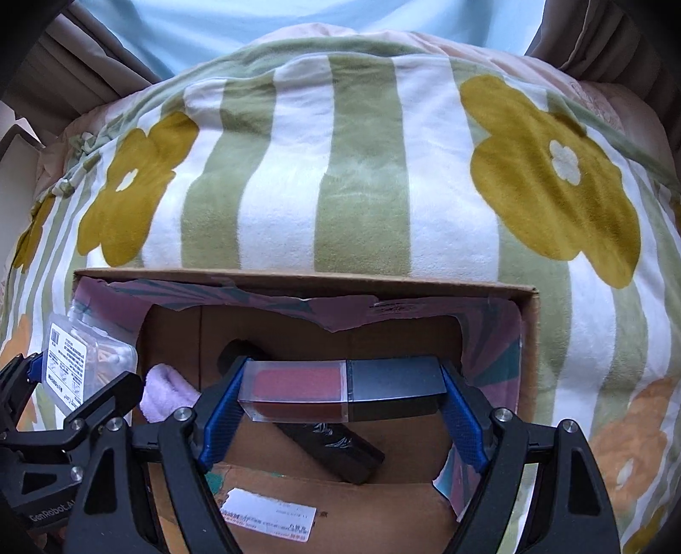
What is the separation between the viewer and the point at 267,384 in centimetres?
10.1

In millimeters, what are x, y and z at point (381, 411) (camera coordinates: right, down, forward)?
(17, 54, 99)

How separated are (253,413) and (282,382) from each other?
2.0 cm

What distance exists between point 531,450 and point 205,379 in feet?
0.804

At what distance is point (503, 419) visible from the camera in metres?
0.069

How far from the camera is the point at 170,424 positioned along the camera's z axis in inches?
2.52

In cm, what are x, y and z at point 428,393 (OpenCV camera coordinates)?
(3.6, 4.5, 9.6)

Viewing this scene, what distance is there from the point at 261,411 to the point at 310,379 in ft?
0.086

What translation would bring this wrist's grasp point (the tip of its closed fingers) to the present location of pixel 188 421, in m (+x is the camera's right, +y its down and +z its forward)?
(-0.053, 0.010, -0.061)

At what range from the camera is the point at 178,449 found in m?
0.054

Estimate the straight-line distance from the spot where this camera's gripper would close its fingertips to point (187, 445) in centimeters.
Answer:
8.7

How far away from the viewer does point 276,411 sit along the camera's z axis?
0.096 metres

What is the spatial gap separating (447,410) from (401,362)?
3.0 centimetres

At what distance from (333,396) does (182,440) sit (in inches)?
2.35

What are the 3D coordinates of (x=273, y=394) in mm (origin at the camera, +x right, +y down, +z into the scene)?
(-28, 45, 97)

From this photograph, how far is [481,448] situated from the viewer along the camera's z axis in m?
0.063

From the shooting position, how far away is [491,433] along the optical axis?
0.067 meters

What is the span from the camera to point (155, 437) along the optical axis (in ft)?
0.196

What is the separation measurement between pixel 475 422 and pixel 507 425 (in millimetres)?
12

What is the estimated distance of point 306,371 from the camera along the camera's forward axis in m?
0.107

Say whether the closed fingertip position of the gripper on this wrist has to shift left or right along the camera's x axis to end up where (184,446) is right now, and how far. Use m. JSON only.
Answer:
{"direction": "left", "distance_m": 0.048}
